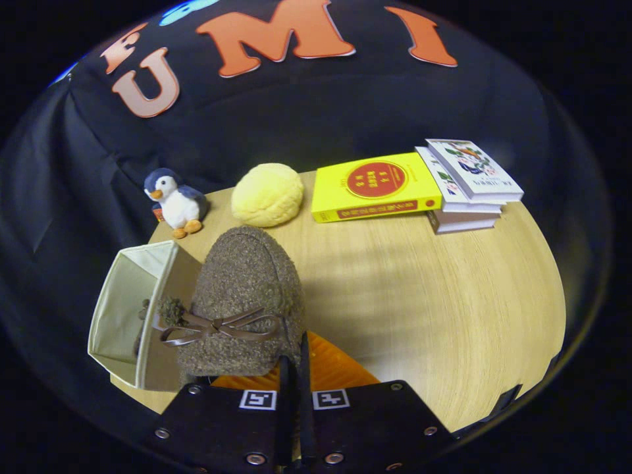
Q1. Depth reading at the spot at pixel (281, 197), in inches? Tell me briefly.
A1. About 16.7 inches from the camera.

Q2. Give me the range from the camera to the spot at pixel (419, 108). Answer in inches. Tell me briefly.
A2. 17.0 inches.

Q3. Tell me how far into the scene the spot at pixel (395, 136) sits, measured from the camera. Answer in inches. Answer in a sentence.
A3. It's about 20.7 inches away.

Q4. What is the depth value of the spot at pixel (353, 340), in inches? Tell me briefly.
A4. Close to 11.7 inches.

Q5. Guess how far the spot at pixel (409, 188) is from the lens. Answer in inches. Answer in a sentence.
A5. The spot at pixel (409, 188) sits about 15.6 inches away.

Q6. How far off is the spot at pixel (395, 136) from the spot at pixel (357, 162), in inches? Answer in a sentence.
A6. My estimate is 6.6 inches.

Q7. What's the depth to the spot at pixel (178, 114), in inches? Tell me briefly.
A7. 19.3 inches from the camera.

